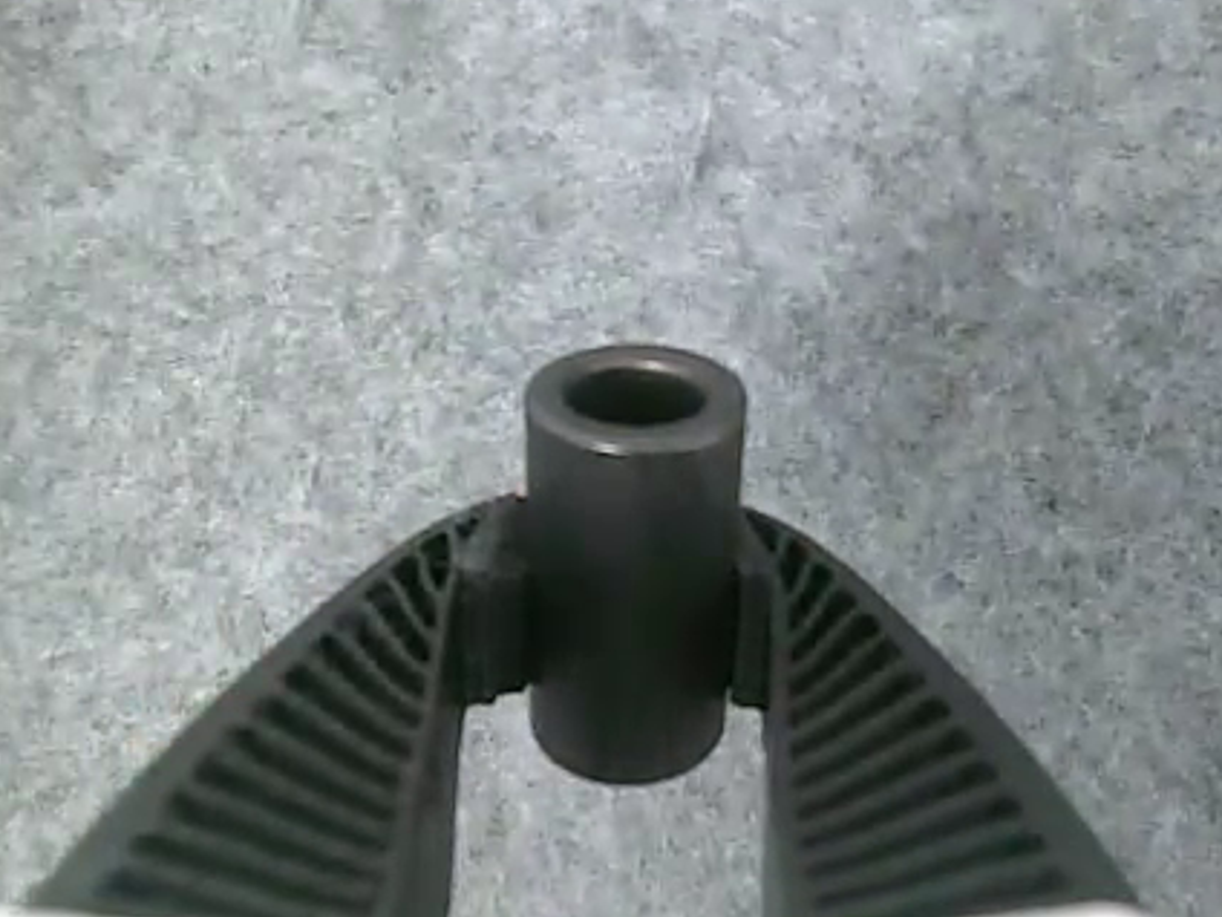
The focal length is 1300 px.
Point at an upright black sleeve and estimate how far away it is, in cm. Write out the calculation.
Pixel: (635, 555)
Endpoints: (611, 783), (644, 343)
Size in the image = √((644 - 611)² + (783 - 343)²) = 441 px
Physical size ≈ 4.2 cm
Distance from the camera = focal length · physical size / size in the image = 1300 · 4.2 / 441 = 12.4 cm
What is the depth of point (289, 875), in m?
0.083
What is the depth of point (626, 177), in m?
0.234
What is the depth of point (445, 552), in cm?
12.1
